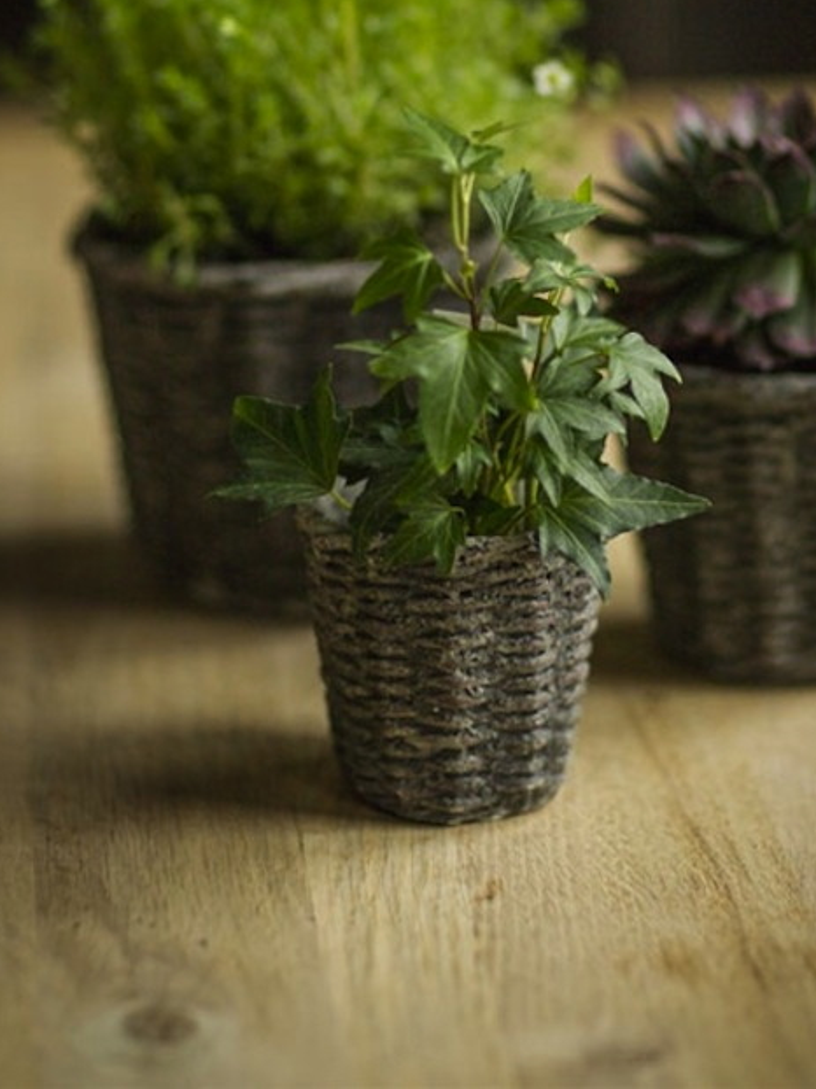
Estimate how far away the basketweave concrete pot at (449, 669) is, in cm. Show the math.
Edges: (471, 541), (471, 824)
Real size ~ 6.9 cm
Size in pixels = 824 - 541 = 283 px
Focal length ~ 3640 px
Distance from the camera = focal length * real size / size in pixels = 3640 * 6.9 / 283 = 88.7 cm
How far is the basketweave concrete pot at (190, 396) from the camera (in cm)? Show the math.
Edges: (229, 264), (229, 611)
Real size ~ 9.7 cm
Size in pixels = 611 - 264 = 347 px
Distance from the camera = focal length * real size / size in pixels = 3640 * 9.7 / 347 = 101.8 cm
